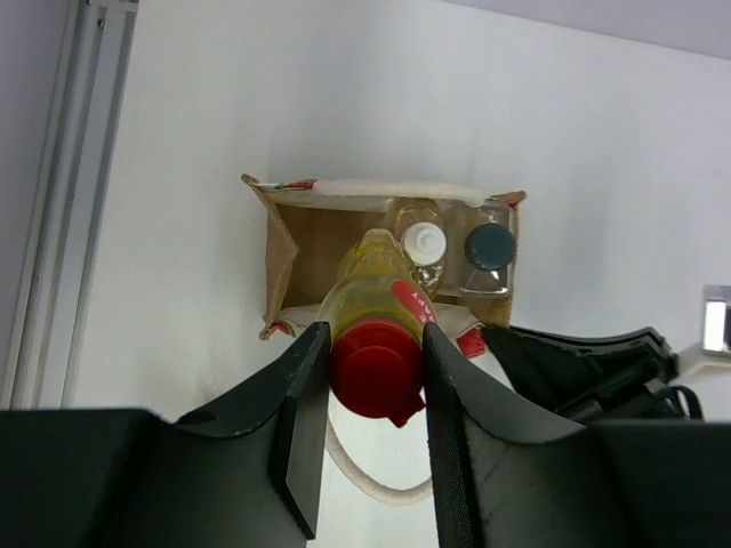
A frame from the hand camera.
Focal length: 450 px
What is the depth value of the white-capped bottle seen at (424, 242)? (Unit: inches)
Roughly 12.2 in.
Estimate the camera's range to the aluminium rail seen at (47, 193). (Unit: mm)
Roughly 473 mm.
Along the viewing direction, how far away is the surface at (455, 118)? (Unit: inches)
Roughly 20.1 in.
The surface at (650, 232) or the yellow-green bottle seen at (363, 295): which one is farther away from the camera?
The surface at (650, 232).
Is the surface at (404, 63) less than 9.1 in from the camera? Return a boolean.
False
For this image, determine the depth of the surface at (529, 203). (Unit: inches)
Roughly 20.3 in.
